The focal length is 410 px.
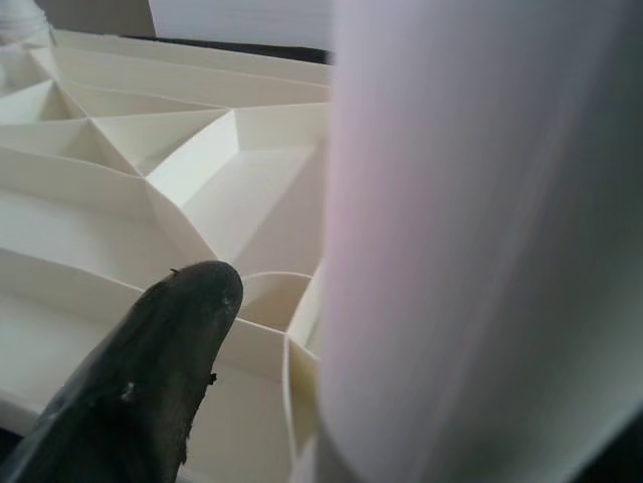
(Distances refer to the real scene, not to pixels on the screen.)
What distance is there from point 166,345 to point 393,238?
4.3cm

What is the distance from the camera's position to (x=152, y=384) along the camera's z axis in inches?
2.43

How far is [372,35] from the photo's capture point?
7.0 centimetres

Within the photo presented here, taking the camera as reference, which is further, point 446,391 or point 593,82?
point 446,391

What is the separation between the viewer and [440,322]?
0.07m

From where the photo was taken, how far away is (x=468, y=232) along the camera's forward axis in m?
0.06

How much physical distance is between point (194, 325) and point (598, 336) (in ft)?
0.22

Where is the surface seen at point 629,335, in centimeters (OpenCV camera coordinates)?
(4.5, 1.5, 5.9)

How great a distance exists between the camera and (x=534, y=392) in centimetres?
6.7

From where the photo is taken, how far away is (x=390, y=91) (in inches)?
2.59

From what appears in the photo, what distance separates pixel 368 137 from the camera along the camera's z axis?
0.237 ft

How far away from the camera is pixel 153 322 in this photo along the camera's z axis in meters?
0.07

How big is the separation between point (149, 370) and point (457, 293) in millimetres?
51

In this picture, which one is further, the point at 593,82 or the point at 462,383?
the point at 462,383

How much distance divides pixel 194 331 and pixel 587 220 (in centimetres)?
6.6

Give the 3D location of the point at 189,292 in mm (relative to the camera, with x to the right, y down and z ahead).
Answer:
(-27, 11, 80)

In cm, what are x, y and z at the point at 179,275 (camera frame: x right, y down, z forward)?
(-3.1, 0.8, 8.6)

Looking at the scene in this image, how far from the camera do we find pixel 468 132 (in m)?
0.06
